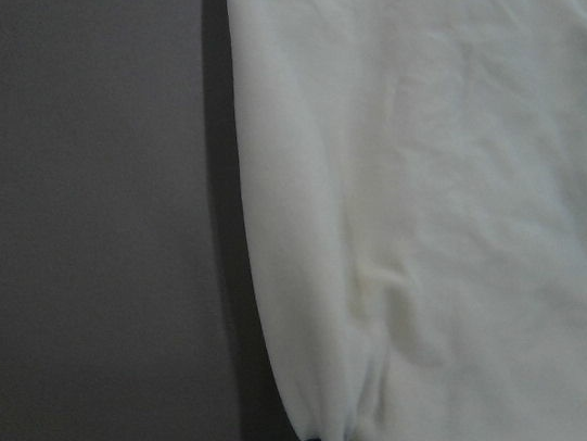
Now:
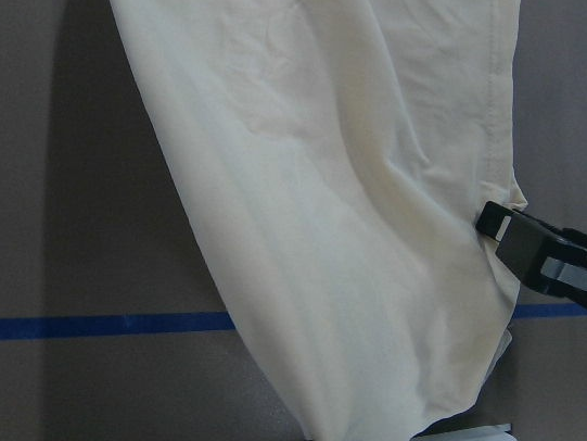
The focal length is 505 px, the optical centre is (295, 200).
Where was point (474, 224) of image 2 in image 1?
out of view
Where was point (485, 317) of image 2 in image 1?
out of view
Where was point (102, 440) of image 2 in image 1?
out of view
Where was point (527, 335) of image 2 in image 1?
out of view
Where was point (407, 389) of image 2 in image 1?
out of view
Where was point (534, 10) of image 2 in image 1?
out of view
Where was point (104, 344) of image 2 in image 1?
out of view
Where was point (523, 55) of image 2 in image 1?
out of view
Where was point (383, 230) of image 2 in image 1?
out of view
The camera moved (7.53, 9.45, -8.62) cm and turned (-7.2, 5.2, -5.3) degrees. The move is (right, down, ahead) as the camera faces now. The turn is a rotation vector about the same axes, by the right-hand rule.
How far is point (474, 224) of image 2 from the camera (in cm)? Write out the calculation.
Match in image 1: out of view, so can't triangulate
Estimated depth ≈ 33.1 cm
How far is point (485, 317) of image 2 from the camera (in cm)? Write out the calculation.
Match in image 1: out of view, so can't triangulate
Estimated depth ≈ 31.6 cm
